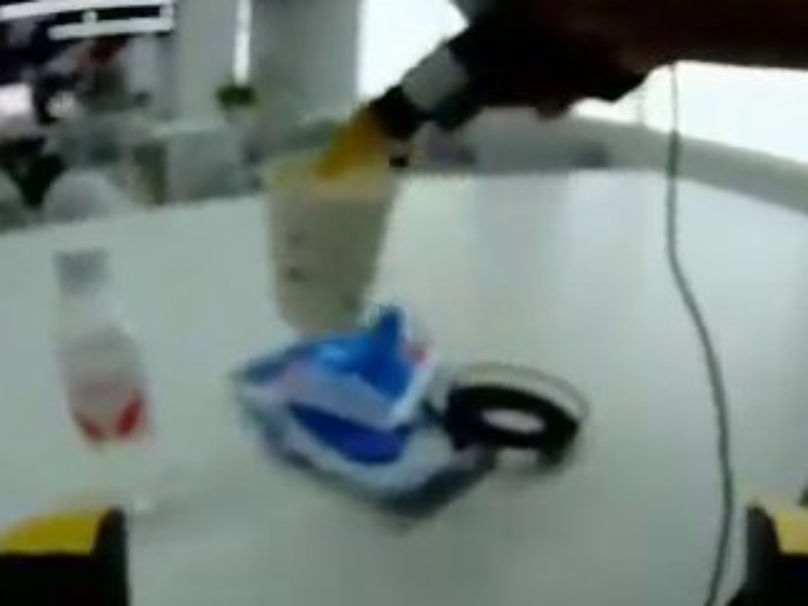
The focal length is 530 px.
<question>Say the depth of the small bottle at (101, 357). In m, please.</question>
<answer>Close to 0.249 m.</answer>
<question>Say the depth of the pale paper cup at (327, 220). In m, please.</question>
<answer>Close to 0.245 m.</answer>
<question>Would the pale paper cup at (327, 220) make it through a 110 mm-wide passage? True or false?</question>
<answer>True.</answer>
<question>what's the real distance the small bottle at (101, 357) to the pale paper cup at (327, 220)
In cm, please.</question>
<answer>Roughly 15.0 cm in a straight line.</answer>
